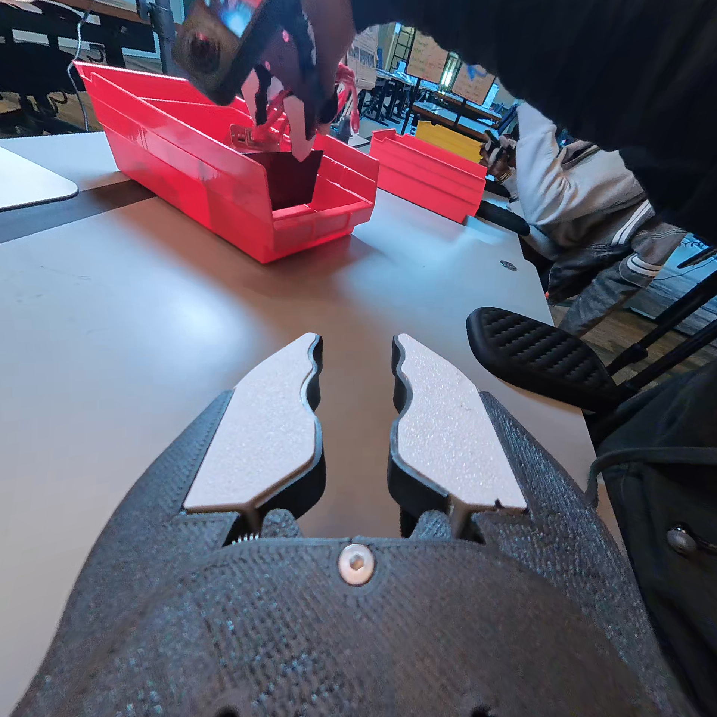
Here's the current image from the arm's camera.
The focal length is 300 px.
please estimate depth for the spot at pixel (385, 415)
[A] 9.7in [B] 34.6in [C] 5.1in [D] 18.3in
A
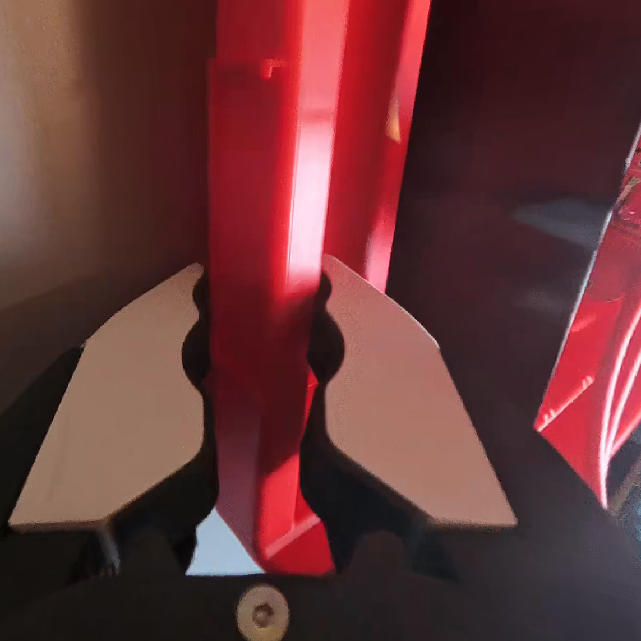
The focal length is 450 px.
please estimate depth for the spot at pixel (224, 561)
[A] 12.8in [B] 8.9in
B
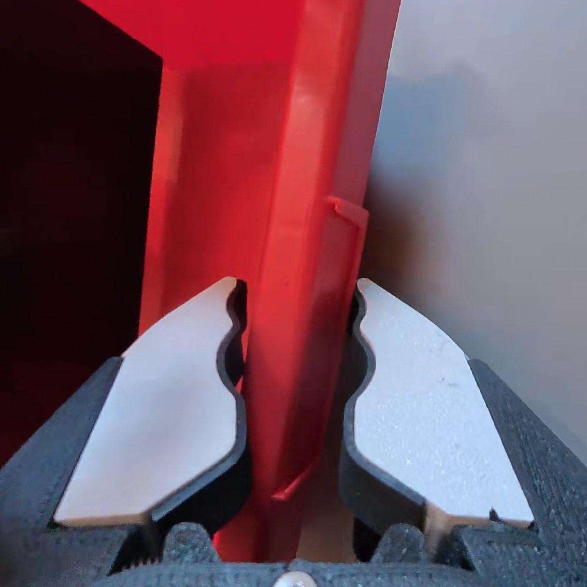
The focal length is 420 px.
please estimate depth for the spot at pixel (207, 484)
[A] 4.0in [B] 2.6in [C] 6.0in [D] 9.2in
B
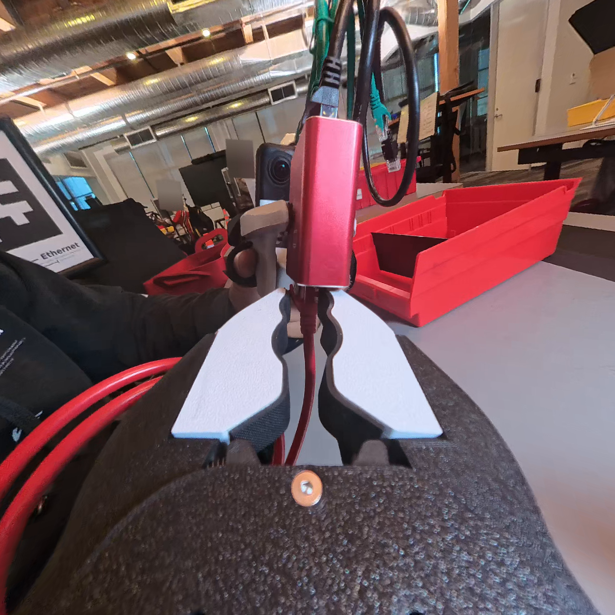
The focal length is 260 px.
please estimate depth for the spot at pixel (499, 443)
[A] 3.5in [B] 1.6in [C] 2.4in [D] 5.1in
C
